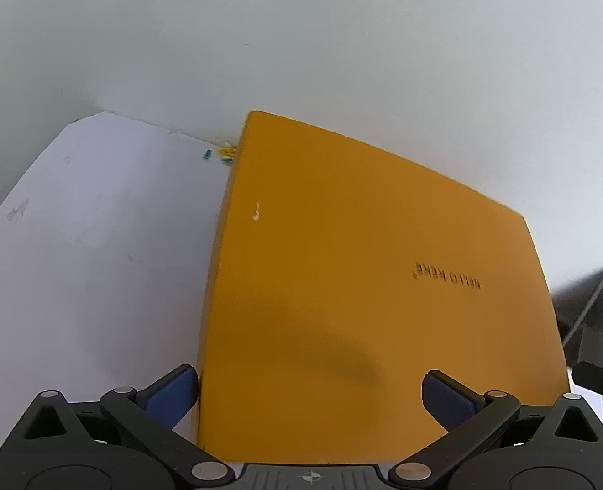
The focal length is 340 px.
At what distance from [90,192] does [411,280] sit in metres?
0.360

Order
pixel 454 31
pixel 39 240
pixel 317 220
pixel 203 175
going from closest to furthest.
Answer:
pixel 317 220
pixel 454 31
pixel 39 240
pixel 203 175

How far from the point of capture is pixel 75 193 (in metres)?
0.336

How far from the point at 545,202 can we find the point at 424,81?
0.234 meters

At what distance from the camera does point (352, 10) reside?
0.830 ft

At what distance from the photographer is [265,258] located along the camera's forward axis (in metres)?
0.164

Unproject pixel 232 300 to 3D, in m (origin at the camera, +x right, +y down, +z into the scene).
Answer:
(-0.031, 0.024, 0.148)

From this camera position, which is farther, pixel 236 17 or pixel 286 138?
pixel 236 17

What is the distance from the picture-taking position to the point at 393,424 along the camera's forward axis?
0.139 metres

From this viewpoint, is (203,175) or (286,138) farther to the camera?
(203,175)

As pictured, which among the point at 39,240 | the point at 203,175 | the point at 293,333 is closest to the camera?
the point at 293,333

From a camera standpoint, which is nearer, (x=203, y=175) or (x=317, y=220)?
(x=317, y=220)

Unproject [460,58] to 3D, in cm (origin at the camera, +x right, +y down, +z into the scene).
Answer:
(14.7, -18.4, 26.6)

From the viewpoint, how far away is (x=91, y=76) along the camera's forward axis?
31.7 cm

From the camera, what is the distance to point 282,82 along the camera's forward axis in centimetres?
32.1

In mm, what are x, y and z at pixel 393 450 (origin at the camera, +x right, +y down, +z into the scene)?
(42, 93, 131)

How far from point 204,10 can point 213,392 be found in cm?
32.5

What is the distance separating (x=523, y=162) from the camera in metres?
0.332

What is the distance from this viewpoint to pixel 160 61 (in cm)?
30.8

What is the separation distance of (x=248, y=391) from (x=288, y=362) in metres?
0.022

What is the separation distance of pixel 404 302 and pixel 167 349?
225mm

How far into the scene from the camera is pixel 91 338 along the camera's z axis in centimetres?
26.7

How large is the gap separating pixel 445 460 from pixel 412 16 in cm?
32.4
